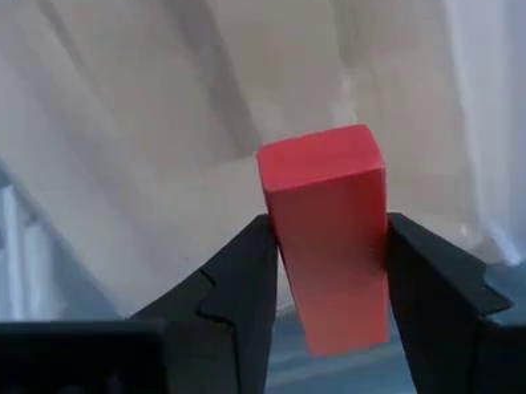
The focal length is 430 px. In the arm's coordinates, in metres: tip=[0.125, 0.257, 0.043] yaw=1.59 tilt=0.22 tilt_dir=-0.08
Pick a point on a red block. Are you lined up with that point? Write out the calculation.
Red block: at (323, 236)
Where the gripper would land: (333, 231)
Offset right in the image ≈ -0.003 m
Offset up in the image ≈ 0.009 m
Image right, in the arm's axes = (cos(yaw), sin(yaw)) = (cos(1.59), sin(1.59)) = (-0.019, 1.000)
Image up, in the arm's axes = (-sin(yaw), cos(yaw)) = (-1.000, -0.019)
Move = offset right × image right + offset up × image up = -0.003 × (-0.019, 1.000) + 0.009 × (-1.000, -0.019) = (-0.009, -0.003) m
Goal = tip + move = (0.125, 0.257) + (-0.009, -0.003) = (0.116, 0.254) m
Length of the move = √((-0.009)² + (-0.003)²) = 0.009 m
Lined up (within 0.02 m)? 0.009 < 0.02, so yes
